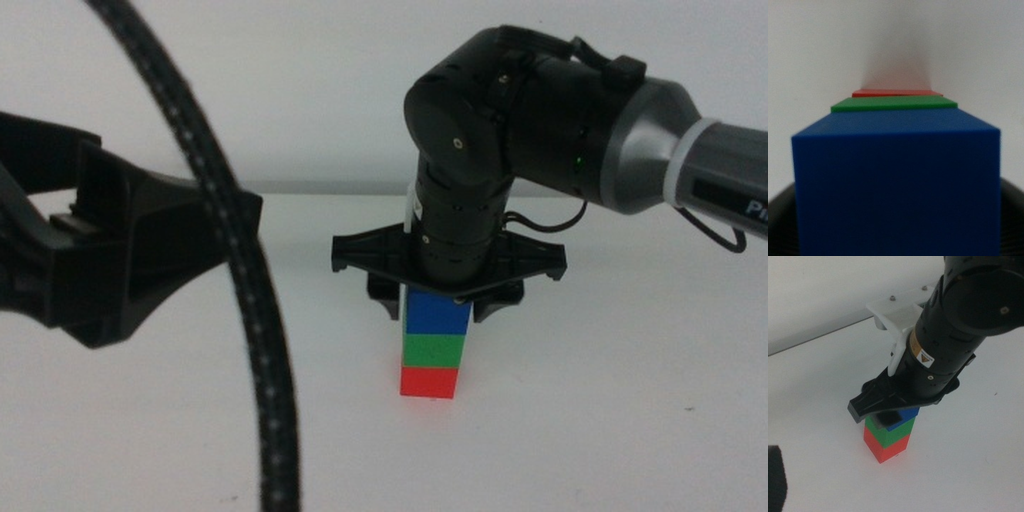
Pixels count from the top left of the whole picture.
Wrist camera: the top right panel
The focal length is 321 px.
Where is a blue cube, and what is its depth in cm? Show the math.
Pixel: (896, 192)
Endpoints: (795, 182), (999, 182)
Apparent size = 999 − 795 = 204 px
Physical size ≈ 5.8 cm
Distance from the camera = focal length × physical size ÷ apparent size = 321 × 5.8 ÷ 204 = 9.1 cm
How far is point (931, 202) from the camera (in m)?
0.090
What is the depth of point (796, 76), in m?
0.208
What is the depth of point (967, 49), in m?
0.210
